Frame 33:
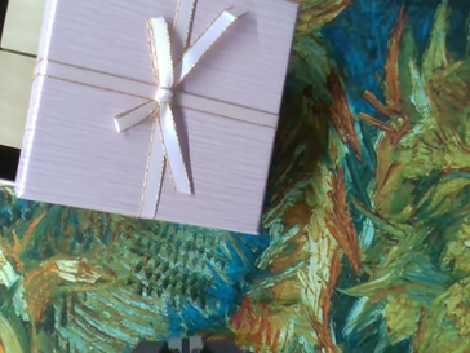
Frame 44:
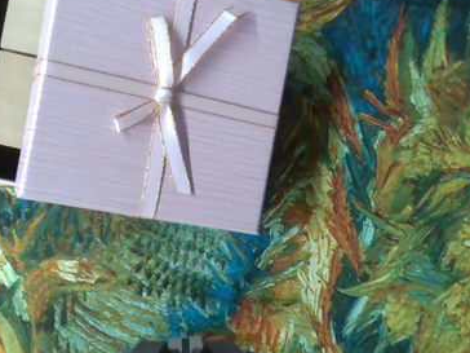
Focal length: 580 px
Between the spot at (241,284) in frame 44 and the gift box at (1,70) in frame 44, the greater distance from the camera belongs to the spot at (241,284) in frame 44.
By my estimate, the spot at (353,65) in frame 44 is 17.2 inches from the camera.
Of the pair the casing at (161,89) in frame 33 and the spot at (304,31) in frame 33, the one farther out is the spot at (304,31) in frame 33.
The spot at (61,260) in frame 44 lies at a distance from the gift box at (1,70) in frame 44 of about 5.5 inches.
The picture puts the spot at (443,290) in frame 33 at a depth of 17.1 inches.
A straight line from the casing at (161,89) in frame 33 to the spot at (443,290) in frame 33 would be 9.9 inches long.
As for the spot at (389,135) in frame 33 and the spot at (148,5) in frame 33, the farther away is the spot at (389,135) in frame 33.
